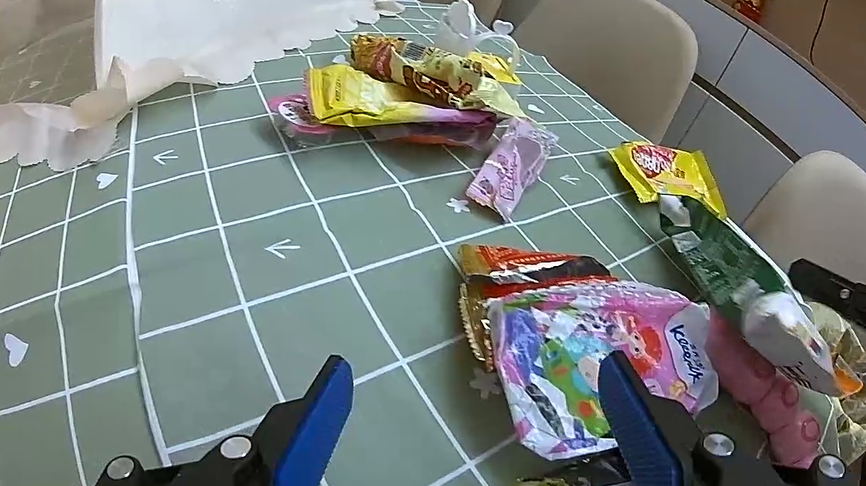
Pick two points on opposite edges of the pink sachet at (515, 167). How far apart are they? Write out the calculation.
Physical size ~ 3.3 cm
Opposite edges: (492, 152), (534, 180)
Size in the image = sqrt((534 - 492)**2 + (180 - 152)**2) = 50 px
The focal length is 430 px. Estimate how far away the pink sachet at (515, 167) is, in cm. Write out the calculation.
Depth = focal length * physical size / size in the image = 430 * 3.3 / 50 = 28.4 cm
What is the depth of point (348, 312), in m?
0.173
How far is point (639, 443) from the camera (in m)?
0.085
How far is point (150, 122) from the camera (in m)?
0.208
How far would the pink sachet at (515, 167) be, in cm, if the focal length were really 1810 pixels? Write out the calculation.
Depth = focal length * physical size / size in the image = 1810 * 3.3 / 50 = 119.5 cm
